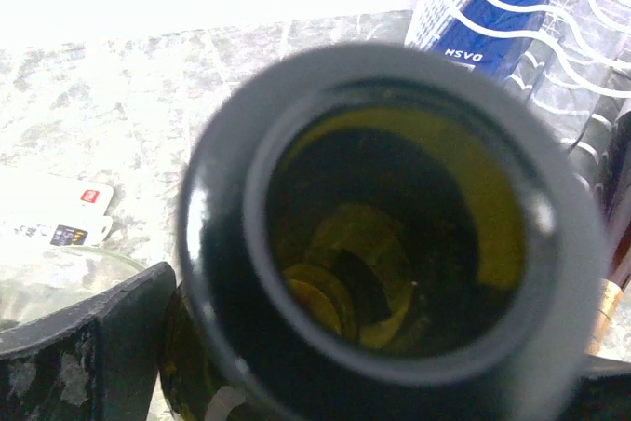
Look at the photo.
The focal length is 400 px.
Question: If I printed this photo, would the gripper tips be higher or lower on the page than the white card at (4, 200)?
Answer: Lower.

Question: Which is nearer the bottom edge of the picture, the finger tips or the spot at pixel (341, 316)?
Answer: The spot at pixel (341, 316).

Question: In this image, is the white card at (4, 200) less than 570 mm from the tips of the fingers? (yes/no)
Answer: Yes.

